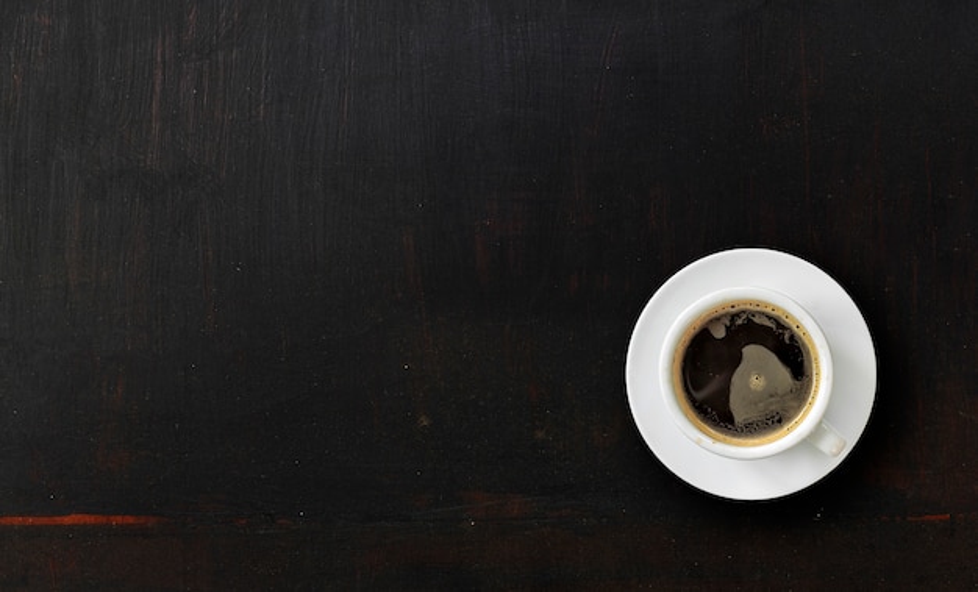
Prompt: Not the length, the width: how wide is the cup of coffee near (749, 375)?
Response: That'd be about 4.0 inches.

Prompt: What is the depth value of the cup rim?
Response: That's 33.3 inches.

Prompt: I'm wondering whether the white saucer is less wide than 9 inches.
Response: Yes.

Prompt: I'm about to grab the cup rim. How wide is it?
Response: That'd be about 3.9 inches.

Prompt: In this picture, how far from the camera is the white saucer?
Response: Close to 33.5 inches.

